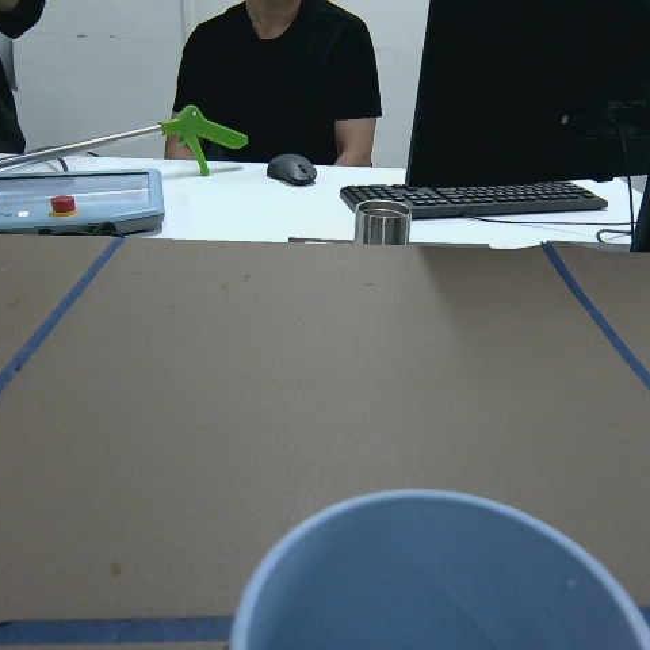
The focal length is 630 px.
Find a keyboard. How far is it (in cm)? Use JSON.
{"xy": [561, 195], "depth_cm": 108.1}
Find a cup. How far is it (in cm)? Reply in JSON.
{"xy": [383, 222], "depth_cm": 61.9}
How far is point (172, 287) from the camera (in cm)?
49.0
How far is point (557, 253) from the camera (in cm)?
60.3
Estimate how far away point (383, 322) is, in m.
0.46
